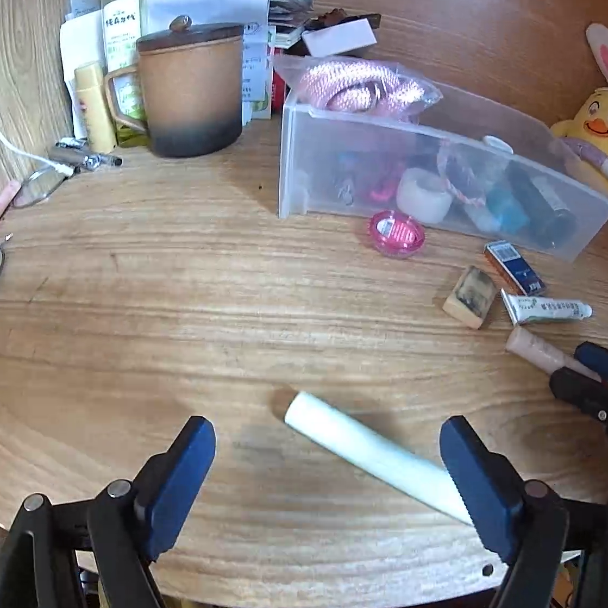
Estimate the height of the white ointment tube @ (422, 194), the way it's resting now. 0.044 m
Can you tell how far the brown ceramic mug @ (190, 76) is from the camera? 0.175 m
